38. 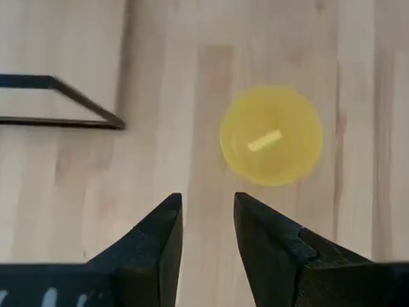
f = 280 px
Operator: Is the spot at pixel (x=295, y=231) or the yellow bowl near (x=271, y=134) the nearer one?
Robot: spot at pixel (x=295, y=231)
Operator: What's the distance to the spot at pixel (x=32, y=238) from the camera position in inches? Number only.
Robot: 14
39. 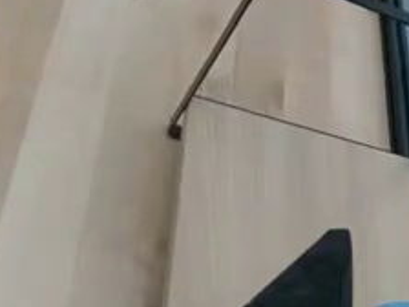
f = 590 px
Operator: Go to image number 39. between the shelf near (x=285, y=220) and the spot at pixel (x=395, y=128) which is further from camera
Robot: spot at pixel (x=395, y=128)
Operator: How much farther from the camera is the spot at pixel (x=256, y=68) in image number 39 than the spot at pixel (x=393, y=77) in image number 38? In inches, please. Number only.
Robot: 6
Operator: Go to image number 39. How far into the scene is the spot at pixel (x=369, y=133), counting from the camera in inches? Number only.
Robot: 21
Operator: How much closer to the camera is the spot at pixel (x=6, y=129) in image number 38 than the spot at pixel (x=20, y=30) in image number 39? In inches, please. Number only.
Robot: 3
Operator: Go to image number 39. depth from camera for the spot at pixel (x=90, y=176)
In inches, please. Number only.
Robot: 17
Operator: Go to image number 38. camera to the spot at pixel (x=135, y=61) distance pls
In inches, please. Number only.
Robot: 15
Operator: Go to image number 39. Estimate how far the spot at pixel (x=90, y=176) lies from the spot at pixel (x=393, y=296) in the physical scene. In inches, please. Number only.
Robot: 9
